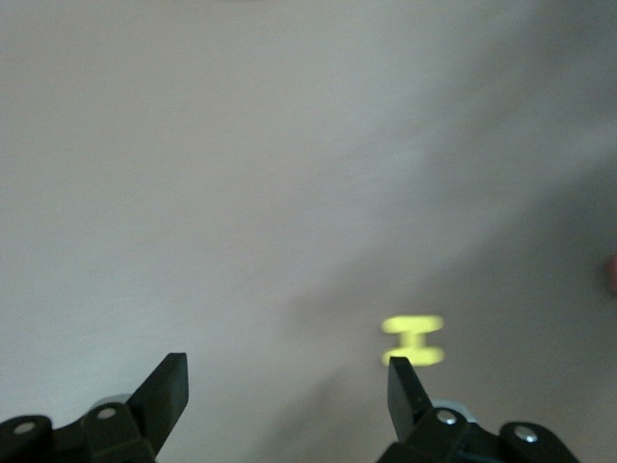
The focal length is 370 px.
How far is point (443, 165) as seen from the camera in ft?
0.834

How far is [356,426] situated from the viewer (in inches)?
9.33

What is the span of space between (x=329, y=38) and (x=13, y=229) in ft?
0.840

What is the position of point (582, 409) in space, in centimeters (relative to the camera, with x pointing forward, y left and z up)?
(23.6, -17.3, -11.1)

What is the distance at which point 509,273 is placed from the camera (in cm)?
24.6

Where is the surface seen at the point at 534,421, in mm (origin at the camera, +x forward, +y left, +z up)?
(236, -142, -118)

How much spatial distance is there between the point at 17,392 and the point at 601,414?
37.5 cm

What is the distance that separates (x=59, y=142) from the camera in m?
0.259

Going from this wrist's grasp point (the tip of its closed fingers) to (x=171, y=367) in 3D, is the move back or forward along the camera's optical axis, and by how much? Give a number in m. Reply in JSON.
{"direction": "back", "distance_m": 0.027}

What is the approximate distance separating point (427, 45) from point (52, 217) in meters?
0.287

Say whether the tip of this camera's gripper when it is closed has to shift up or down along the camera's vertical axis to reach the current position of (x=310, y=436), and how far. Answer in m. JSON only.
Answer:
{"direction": "down", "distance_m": 0.066}

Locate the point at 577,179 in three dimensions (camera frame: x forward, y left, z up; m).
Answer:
(0.252, -0.182, 0.038)

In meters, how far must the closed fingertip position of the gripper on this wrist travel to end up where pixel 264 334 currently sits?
0.082

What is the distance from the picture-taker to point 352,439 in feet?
0.774

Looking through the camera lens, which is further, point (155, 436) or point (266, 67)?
point (266, 67)

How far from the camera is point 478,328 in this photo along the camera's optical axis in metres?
0.242

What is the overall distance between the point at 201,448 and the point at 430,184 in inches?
8.97

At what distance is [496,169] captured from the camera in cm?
25.4

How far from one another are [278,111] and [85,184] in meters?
0.142

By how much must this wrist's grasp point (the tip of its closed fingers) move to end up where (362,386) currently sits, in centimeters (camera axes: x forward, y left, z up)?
(7.5, -4.3, -3.5)

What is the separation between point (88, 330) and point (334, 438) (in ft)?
0.575

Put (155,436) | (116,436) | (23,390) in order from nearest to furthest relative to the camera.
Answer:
(116,436), (155,436), (23,390)

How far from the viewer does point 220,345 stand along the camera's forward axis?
24.4cm

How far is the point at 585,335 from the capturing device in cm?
24.1

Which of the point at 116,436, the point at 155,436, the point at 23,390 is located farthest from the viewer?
the point at 23,390

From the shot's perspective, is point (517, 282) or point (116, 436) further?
point (517, 282)

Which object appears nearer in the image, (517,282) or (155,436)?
(155,436)
